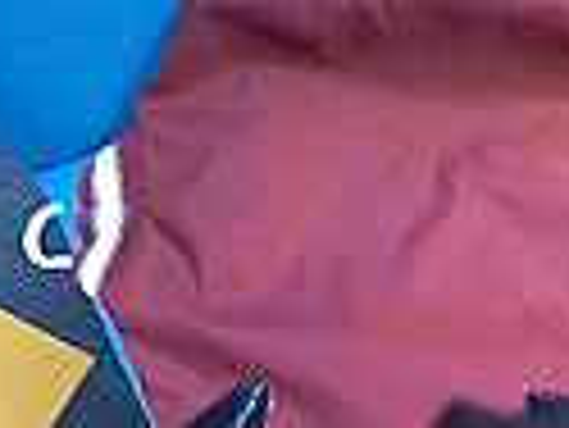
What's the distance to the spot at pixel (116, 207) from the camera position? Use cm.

42.4 cm

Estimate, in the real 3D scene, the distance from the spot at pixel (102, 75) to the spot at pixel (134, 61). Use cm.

3.3 cm

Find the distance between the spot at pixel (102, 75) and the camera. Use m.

0.410 m

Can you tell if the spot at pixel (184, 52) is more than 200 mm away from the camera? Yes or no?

yes

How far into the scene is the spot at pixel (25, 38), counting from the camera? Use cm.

35.1 cm

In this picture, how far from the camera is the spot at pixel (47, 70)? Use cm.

38.0 cm

